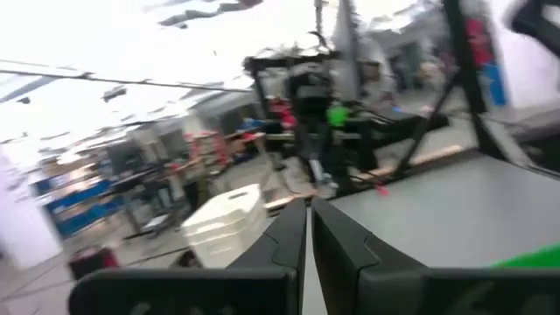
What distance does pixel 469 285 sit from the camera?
0.04 metres

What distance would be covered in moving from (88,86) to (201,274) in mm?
5056

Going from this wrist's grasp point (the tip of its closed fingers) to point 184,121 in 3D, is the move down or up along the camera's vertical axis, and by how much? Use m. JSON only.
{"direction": "up", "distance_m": 0.615}

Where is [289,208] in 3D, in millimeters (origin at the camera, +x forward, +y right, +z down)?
(92, 2, 16)

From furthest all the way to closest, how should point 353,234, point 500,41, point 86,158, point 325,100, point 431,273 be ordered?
1. point 86,158
2. point 500,41
3. point 325,100
4. point 353,234
5. point 431,273

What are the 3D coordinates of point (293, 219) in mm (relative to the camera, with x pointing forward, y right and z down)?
(84, 3, 17)

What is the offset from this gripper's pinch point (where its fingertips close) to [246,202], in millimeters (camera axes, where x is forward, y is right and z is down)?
(562, -96, 81)

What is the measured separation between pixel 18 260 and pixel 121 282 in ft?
17.92

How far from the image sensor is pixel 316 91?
511 mm

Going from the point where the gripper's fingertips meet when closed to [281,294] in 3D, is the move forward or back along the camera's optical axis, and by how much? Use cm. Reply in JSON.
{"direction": "back", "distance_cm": 7.4}

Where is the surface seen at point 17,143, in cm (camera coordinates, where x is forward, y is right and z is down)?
(391.6, -371.2, -24.3)

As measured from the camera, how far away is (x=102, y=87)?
4.13 meters

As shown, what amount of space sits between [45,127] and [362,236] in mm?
5229

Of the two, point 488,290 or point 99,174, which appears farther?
point 99,174

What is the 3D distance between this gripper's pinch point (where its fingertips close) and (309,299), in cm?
34.3

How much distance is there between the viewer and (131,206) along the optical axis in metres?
4.09

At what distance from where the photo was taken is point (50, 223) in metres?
4.01

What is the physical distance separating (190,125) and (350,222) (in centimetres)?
450.1

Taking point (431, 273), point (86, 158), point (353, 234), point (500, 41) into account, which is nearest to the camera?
point (431, 273)

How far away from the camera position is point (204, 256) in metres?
0.63

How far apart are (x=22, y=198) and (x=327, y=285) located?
524.9 centimetres

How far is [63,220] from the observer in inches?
159.52

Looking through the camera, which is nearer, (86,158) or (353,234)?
(353,234)

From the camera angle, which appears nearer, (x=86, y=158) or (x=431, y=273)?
(x=431, y=273)

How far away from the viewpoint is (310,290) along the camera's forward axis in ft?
1.37

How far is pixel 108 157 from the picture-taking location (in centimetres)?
412.2
